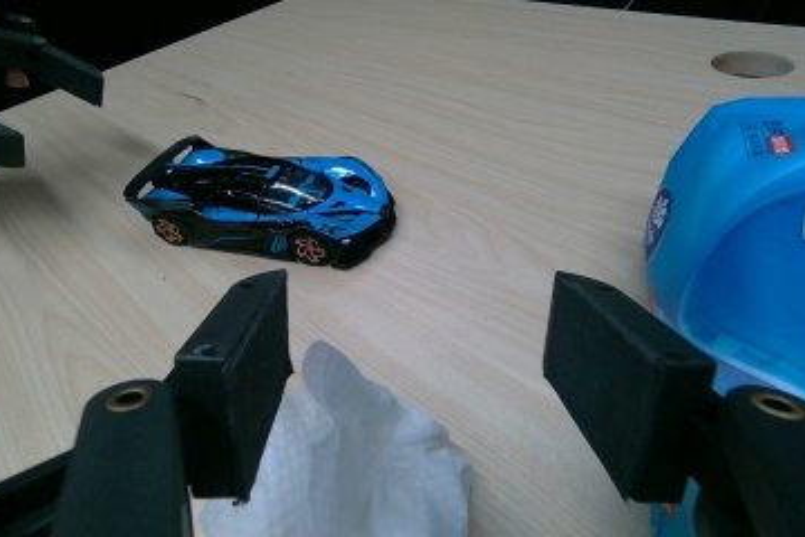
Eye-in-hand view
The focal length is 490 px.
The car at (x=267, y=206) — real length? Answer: 153 millimetres.
